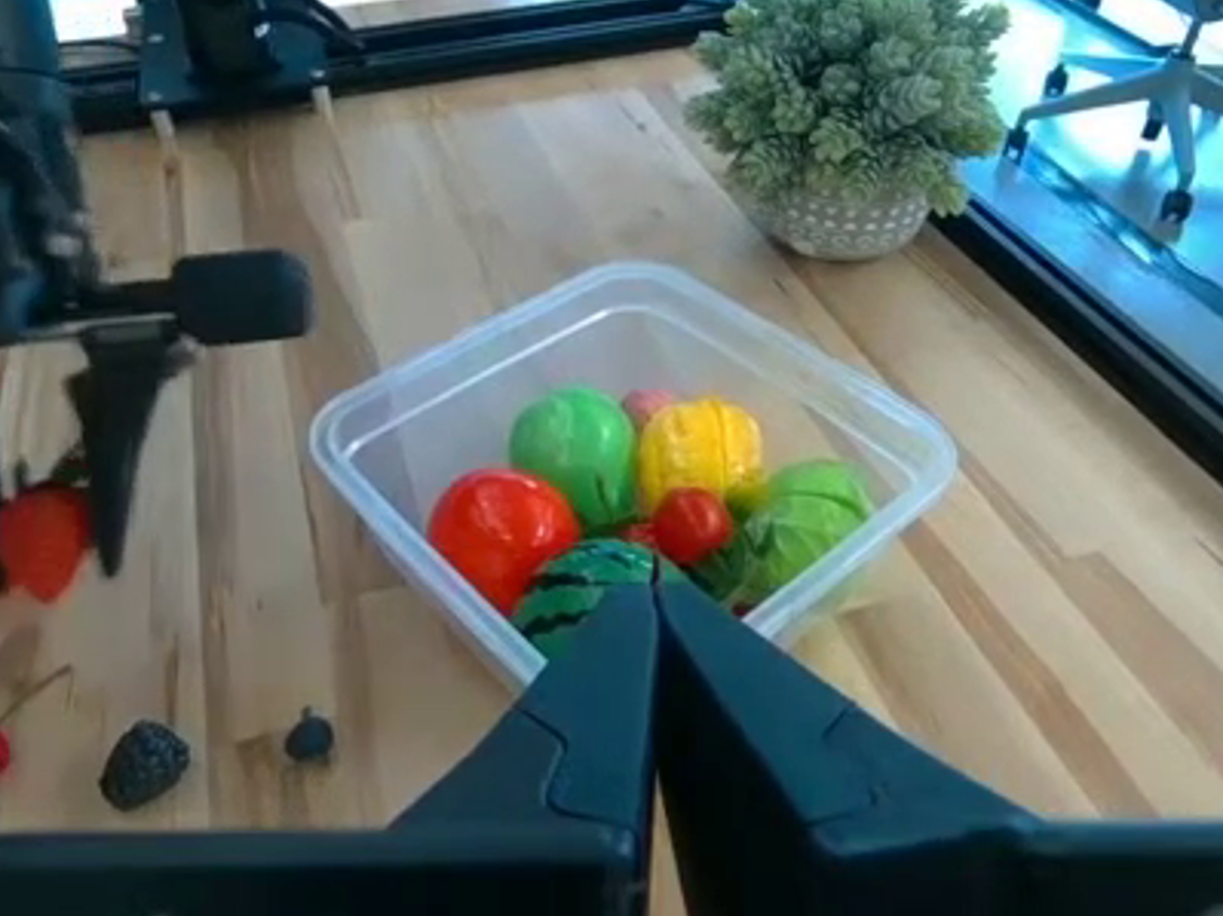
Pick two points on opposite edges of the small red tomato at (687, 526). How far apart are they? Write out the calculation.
Real size ≈ 2.6 cm
Opposite edges: (654, 526), (731, 526)
Size in pixels = 731 − 654 = 77 px
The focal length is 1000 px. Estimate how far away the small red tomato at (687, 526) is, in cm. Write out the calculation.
Distance from the camera = focal length × real size / size in pixels = 1000 × 2.6 / 77 = 33.8 cm
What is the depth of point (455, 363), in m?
0.377
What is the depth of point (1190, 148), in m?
2.484
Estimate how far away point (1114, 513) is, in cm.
40.0
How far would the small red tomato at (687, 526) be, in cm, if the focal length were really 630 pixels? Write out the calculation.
Distance from the camera = focal length × real size / size in pixels = 630 × 2.6 / 77 = 21.3 cm
